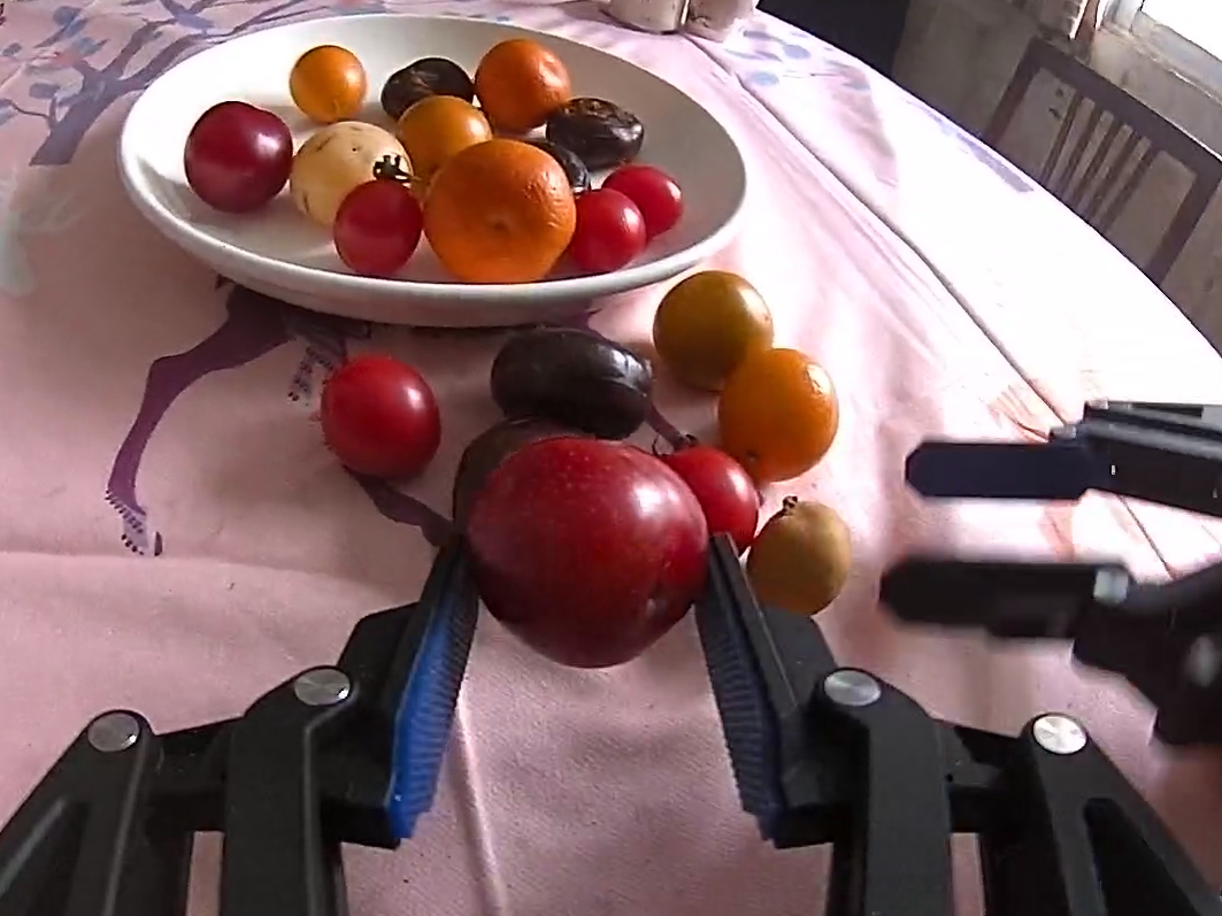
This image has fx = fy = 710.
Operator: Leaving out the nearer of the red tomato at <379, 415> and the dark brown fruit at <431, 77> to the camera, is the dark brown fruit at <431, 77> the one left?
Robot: yes
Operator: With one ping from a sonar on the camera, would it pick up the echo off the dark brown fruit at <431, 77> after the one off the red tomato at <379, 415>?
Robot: yes
